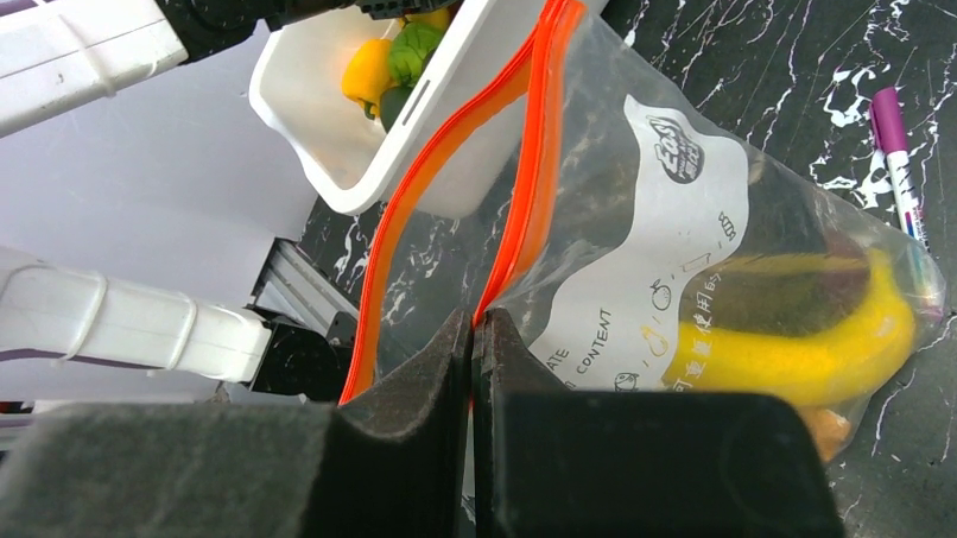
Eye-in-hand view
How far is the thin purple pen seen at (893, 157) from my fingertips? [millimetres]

292

